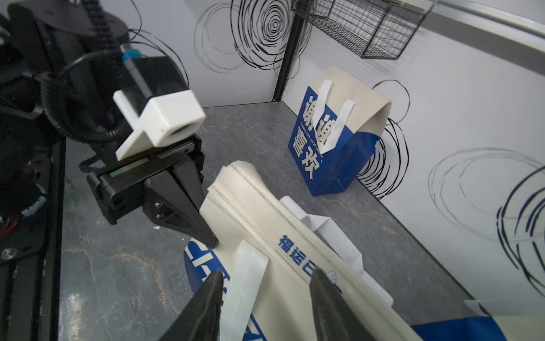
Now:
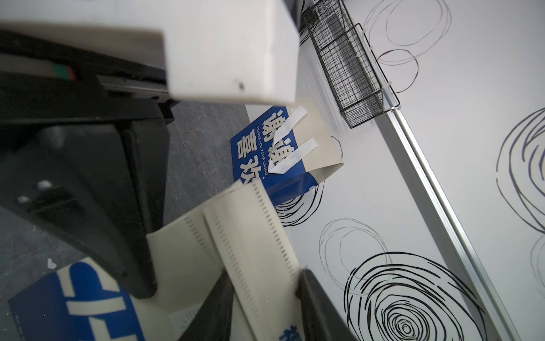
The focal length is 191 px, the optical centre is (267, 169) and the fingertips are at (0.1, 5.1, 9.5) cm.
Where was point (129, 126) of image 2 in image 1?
[173, 167]
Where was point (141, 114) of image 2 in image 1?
[176, 160]
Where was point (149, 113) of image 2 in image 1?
[180, 158]
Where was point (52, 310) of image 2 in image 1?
[190, 266]
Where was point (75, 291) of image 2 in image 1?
[192, 255]
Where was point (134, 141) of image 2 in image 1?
[177, 173]
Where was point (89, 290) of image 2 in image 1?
[196, 252]
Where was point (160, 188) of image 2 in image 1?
[199, 190]
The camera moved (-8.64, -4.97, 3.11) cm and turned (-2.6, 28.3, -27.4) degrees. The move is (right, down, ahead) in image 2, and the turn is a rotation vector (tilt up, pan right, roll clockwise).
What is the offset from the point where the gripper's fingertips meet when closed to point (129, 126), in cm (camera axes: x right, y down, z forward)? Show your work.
Same point in image 1: (173, 167)
Lens distortion: small
With the camera's turn undone = (173, 167) rotated by (2.6, -28.3, 27.4) degrees = (27, 59)
Parallax in x = 27 - 129 = -102 px
Pixels from centre = 27 - 267 = -240 px
Depth = (focal length × move right - pixels from centre × move ahead) / parallax = (191 × (-8.64) - (-240) × 3.11) / (-102) = (-1650.24 - (-746.4)) / (-102) = -903.84 / (-102) = 8.9 cm
Right of the camera = (x - centre x) × depth / focal length = (129 - 267) × 8.9 / 191 = -6.4 cm
Down from the camera = (y - centre y) × depth / focal length = (126 - 169) × 8.9 / 191 = -2.0 cm
Offset = (right, down, depth) - fingertips = (-6.4, -2.0, 8.9) - (0.1, 5.1, 9.5) = (-6.5, -7.1, -0.6) cm
Would the fingertips close on that exact spot? no
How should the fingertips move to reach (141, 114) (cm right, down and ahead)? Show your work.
Same point in image 1: (176, 160)
Lens distortion: small
With the camera's turn undone = (176, 160) rotated by (2.6, -28.3, 27.4) degrees = (39, 53)
Parallax in x = 39 - 141 = -102 px
Pixels from centre = 39 - 267 = -228 px
Depth = (focal length × move right - pixels from centre × move ahead) / parallax = (191 × (-8.64) - (-228) × 3.11) / (-102) = (-1650.24 - (-709.08)) / (-102) = -941.16 / (-102) = 9.2 cm
Right of the camera ≈ -6.1 cm
Down from the camera ≈ -2.5 cm
Offset = (right, down, depth) - fingertips = (-6.1, -2.5, 9.2) - (0.1, 5.1, 9.5) = (-6.2, -7.6, -0.3) cm
Would the fingertips close on that exact spot? no
